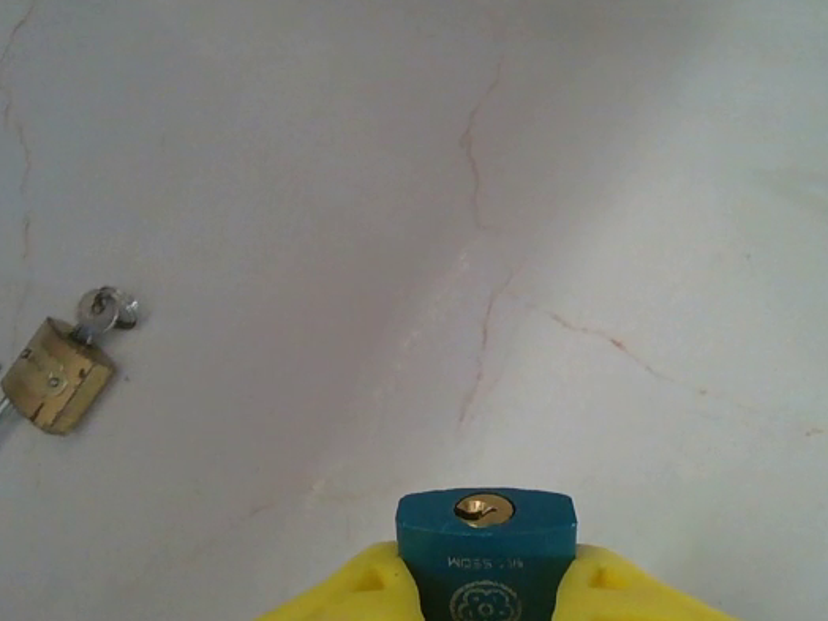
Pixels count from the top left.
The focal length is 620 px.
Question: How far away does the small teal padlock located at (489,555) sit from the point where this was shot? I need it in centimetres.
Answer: It's about 8.2 centimetres away.

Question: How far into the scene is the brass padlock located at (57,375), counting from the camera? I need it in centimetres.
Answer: 18.5 centimetres, roughly.

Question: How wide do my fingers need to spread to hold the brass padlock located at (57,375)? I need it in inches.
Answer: 1.1 inches, roughly.

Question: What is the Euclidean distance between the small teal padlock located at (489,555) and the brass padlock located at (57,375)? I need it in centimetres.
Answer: 16.5 centimetres or so.

